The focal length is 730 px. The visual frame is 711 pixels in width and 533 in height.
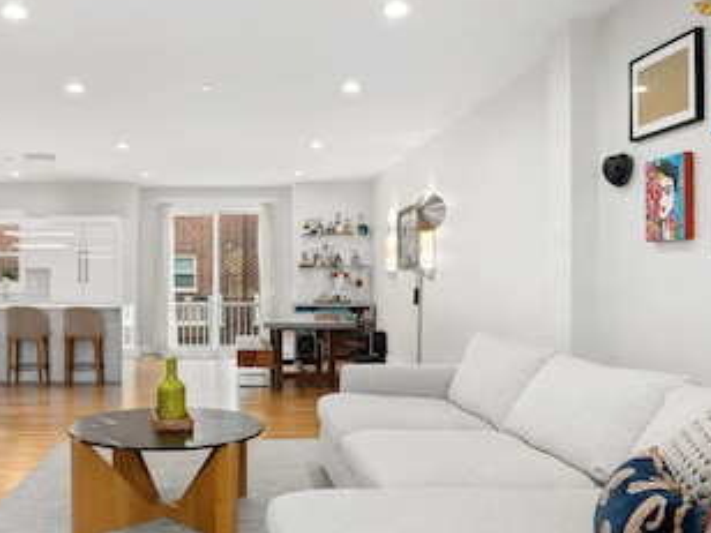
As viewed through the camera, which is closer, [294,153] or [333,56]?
[333,56]

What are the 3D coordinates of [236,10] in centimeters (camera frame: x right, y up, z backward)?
(-64, 134, -381)

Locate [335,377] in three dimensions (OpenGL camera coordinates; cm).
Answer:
(-26, -123, -812)

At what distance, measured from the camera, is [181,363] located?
9.66m

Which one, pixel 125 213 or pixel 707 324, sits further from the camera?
pixel 125 213

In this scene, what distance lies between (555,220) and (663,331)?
0.99 meters

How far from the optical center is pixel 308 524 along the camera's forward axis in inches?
77.3

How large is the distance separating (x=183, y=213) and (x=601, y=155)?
7.50 metres

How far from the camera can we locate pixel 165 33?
13.4 feet

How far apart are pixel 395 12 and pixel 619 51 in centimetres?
117

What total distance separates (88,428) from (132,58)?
2.51 metres

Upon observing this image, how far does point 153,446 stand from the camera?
2841 mm

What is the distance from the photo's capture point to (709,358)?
343 centimetres

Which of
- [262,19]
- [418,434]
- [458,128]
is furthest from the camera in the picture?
[458,128]

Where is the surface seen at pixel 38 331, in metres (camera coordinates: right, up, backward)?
(-3.37, -0.68, -7.23)

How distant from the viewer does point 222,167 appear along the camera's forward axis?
889cm

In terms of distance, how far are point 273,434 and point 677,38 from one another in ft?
11.3

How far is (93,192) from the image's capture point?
32.8 feet

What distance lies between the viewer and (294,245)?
10745mm

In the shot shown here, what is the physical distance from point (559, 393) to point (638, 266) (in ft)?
3.55

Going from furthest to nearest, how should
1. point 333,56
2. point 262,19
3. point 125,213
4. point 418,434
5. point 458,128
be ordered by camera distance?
1. point 125,213
2. point 458,128
3. point 333,56
4. point 262,19
5. point 418,434

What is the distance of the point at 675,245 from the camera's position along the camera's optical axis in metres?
3.68
